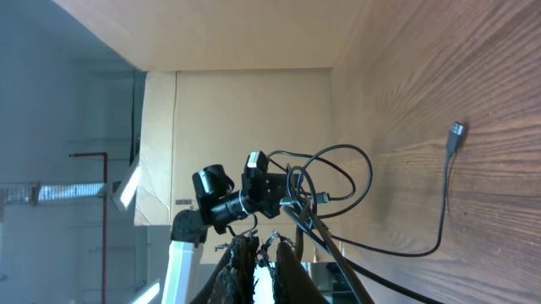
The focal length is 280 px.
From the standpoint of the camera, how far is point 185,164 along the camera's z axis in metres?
1.11

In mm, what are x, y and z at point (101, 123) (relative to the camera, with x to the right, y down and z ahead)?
(-1792, -288, 2919)

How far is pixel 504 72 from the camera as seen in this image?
10.24 inches

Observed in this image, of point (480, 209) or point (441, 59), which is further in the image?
point (441, 59)

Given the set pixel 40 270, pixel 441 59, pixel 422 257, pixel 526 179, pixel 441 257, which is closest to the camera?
pixel 526 179

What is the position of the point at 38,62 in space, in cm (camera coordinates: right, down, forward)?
(-211.5, -80.8, 250.0)

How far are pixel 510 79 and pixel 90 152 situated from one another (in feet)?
11.11

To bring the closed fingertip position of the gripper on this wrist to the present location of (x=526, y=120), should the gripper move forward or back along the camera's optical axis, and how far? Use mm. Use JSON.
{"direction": "forward", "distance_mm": 145}

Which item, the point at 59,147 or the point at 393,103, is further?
the point at 59,147

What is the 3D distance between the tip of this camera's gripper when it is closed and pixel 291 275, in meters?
0.03

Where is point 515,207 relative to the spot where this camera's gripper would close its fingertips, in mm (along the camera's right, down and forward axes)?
(233, 19, 161)

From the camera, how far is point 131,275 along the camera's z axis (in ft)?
9.63

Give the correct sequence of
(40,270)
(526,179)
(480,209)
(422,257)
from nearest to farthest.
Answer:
1. (526,179)
2. (480,209)
3. (422,257)
4. (40,270)

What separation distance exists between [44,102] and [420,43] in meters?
3.15

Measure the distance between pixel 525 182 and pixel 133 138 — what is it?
3190 millimetres

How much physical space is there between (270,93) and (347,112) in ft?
1.39

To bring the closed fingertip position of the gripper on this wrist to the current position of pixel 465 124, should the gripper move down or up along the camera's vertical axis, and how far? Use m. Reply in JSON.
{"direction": "up", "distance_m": 0.065}

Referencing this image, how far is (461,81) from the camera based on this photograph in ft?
1.04

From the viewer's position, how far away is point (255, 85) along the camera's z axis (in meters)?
1.14

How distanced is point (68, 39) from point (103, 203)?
170.4 cm

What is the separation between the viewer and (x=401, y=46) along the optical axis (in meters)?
0.45

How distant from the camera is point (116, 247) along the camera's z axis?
2.94 metres

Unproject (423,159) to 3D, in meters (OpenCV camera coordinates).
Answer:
(0.232, 0.013, 0.409)

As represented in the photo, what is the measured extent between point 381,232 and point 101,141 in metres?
3.09

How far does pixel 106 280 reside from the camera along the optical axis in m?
2.91

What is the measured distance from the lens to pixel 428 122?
0.39 m

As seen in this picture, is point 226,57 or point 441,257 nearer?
point 441,257
